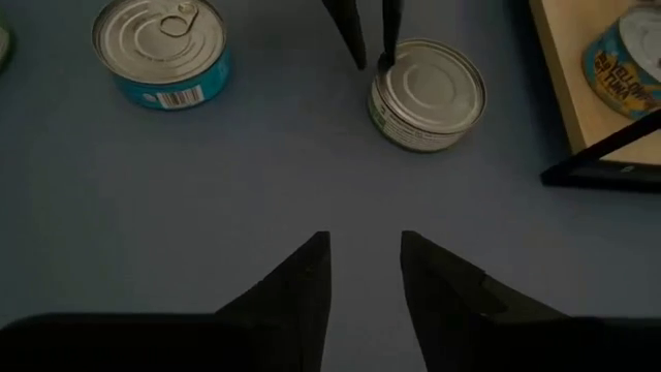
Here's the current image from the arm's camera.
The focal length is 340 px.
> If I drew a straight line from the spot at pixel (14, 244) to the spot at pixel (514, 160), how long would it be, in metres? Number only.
0.35
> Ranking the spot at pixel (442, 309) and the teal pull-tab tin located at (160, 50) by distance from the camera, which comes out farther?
teal pull-tab tin located at (160, 50)
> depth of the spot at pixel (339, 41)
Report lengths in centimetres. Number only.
29
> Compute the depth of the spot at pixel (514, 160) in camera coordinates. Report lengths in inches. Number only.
11
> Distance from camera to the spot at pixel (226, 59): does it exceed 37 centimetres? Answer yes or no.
No.
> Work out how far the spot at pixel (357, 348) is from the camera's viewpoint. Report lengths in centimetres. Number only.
20
